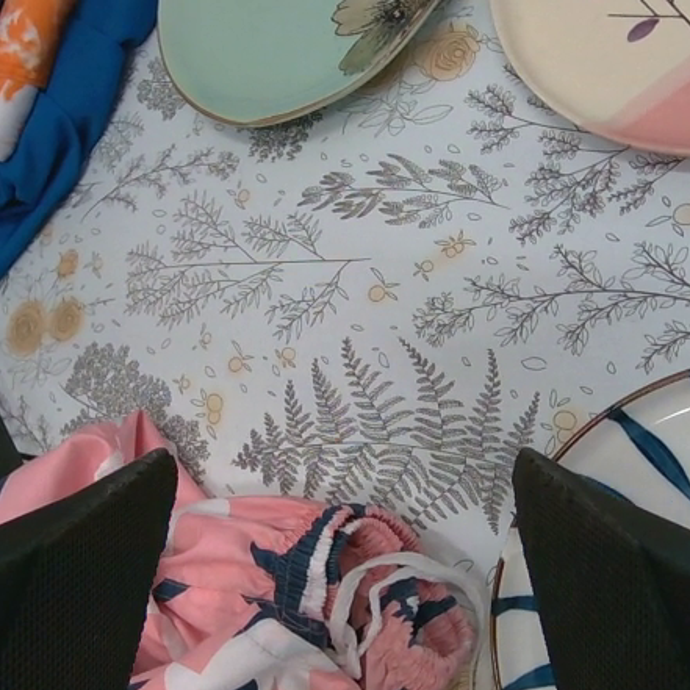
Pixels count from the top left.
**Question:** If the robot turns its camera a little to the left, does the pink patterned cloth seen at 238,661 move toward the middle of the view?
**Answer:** yes

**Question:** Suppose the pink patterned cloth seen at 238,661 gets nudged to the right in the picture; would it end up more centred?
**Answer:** yes

